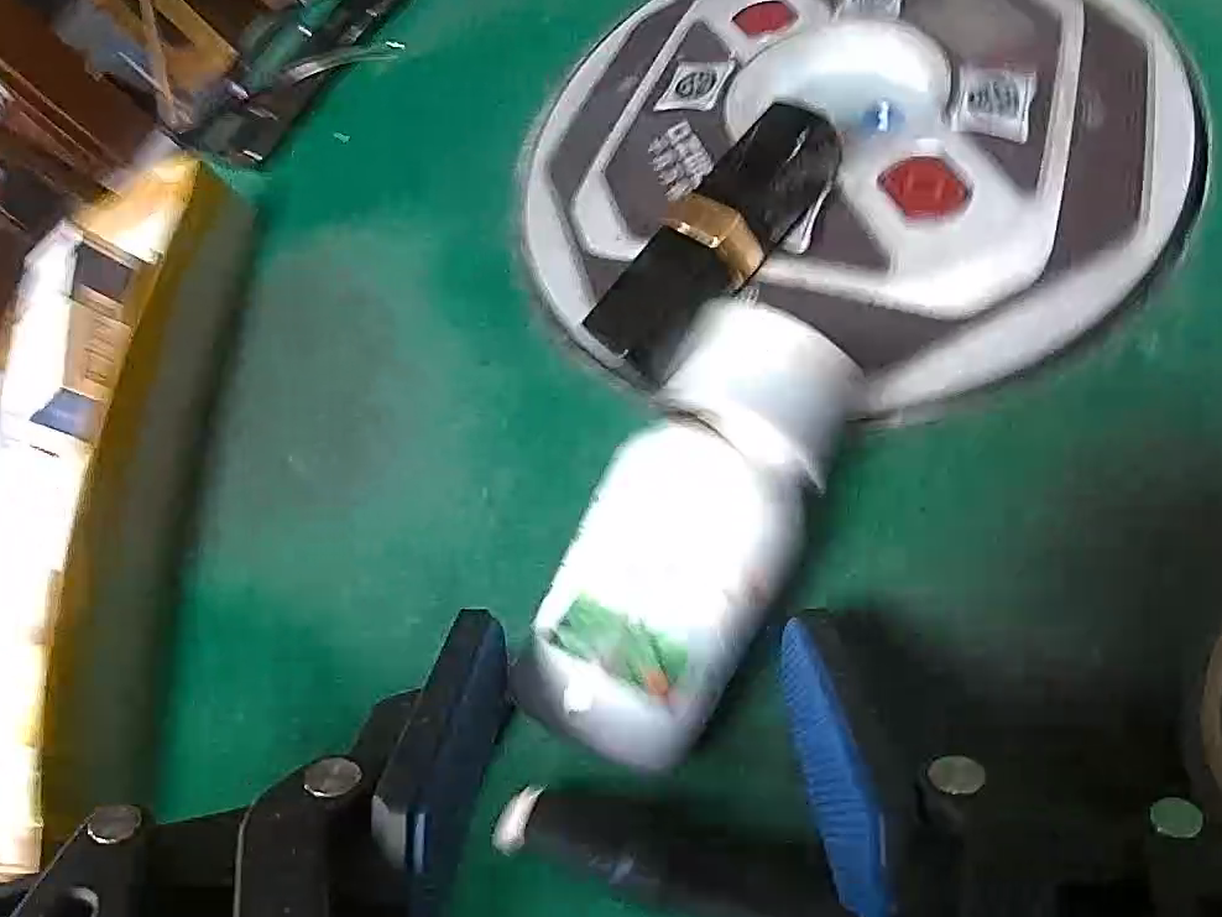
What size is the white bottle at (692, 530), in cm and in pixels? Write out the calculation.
Actual size ≈ 8.3 cm
Edges: (584, 741), (800, 322)
Apparent size = √((800 − 584)² + (741 − 322)²) = 471 px
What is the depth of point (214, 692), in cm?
19.0
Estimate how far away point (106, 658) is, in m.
0.188
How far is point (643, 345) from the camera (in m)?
0.157
